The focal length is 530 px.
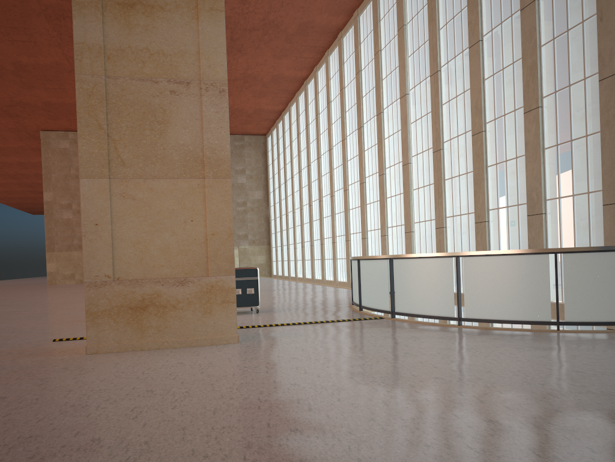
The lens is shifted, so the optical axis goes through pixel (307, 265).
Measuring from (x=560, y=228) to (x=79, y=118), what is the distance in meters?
14.2

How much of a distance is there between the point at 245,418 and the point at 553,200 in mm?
14729

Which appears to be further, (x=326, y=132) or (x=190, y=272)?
(x=326, y=132)

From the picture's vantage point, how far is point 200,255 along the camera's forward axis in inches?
442

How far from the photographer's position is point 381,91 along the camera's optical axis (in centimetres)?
3027

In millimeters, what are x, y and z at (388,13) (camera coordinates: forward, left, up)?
(29178, -4435, 13833)

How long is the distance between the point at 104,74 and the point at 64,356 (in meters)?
5.70

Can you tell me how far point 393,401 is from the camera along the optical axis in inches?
249

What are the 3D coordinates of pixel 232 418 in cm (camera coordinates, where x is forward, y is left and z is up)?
(588, 83, -169)

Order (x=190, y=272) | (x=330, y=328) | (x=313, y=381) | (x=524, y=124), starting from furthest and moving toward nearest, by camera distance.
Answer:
(x=524, y=124) > (x=330, y=328) > (x=190, y=272) > (x=313, y=381)

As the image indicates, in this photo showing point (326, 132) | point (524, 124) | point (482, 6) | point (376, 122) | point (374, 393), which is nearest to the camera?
point (374, 393)

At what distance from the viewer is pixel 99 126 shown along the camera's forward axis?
35.1 ft

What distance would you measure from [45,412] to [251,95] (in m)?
47.2

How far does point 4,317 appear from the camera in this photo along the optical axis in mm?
20046

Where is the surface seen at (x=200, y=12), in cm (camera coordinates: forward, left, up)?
(1119, 226, 532)

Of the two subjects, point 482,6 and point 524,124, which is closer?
point 524,124

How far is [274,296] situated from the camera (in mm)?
26125

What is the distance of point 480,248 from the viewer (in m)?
21.1

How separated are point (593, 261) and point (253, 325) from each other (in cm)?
814

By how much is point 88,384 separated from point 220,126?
598cm

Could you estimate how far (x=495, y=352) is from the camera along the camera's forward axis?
30.2 ft

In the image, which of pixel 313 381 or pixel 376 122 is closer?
pixel 313 381

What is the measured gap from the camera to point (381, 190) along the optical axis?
1213 inches
